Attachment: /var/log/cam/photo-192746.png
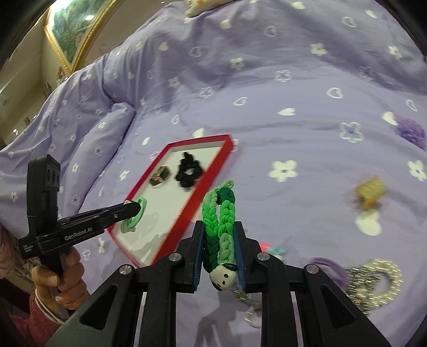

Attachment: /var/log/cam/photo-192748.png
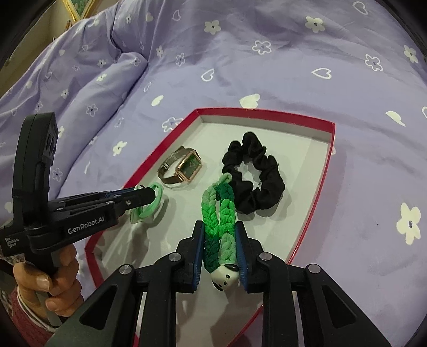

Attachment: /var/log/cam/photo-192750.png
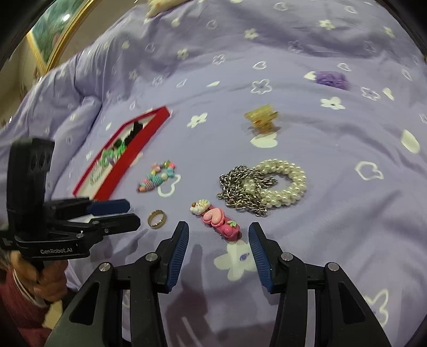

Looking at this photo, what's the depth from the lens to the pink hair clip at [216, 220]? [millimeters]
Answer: 142 millimetres
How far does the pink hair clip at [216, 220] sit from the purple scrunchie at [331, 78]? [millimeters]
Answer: 319 millimetres
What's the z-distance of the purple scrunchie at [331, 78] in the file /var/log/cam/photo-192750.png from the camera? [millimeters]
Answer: 204 millimetres
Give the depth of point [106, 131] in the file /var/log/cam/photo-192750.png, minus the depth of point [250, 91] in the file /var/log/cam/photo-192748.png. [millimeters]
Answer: 285 millimetres
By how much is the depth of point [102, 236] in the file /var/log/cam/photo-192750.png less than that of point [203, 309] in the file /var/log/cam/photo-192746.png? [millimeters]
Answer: 30 millimetres
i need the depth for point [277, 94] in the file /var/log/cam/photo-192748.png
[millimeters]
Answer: 223 millimetres
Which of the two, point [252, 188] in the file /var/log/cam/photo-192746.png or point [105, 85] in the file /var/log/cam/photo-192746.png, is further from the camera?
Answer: point [105, 85] in the file /var/log/cam/photo-192746.png
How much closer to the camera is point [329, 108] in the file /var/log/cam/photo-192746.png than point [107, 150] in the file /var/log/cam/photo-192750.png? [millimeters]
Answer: 166 millimetres
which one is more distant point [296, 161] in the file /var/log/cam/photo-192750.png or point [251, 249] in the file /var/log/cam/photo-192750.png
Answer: point [296, 161] in the file /var/log/cam/photo-192750.png
